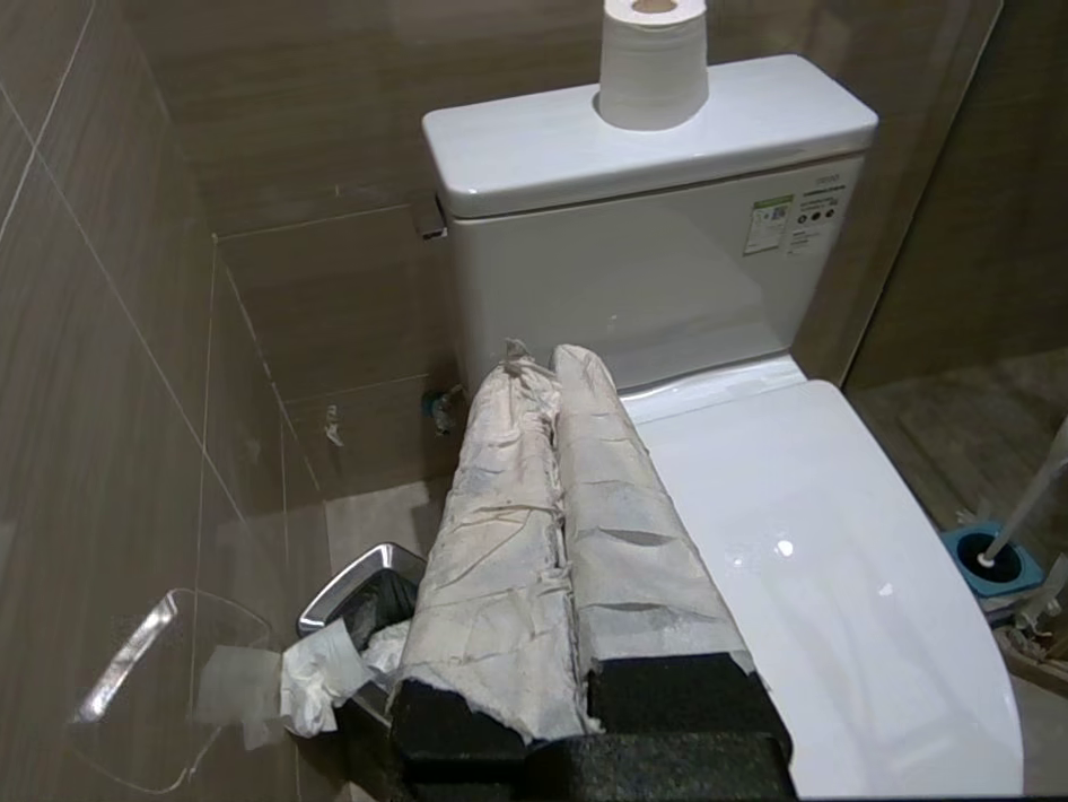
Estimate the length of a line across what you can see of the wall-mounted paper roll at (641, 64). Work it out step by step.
Real span: about 9.9 cm
Edge pixels: (601, 64), (706, 64)
Span in pixels = 706 - 601 = 105 px
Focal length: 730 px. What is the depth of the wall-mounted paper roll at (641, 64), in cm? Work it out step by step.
Depth = focal length * real span / span in pixels = 730 * 9.9 / 105 = 68.8 cm
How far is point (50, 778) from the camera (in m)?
0.33
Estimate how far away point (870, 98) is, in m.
0.97
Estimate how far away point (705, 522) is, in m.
0.74
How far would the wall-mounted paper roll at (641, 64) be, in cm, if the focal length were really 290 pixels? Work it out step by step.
Depth = focal length * real span / span in pixels = 290 * 9.9 / 105 = 27.3 cm
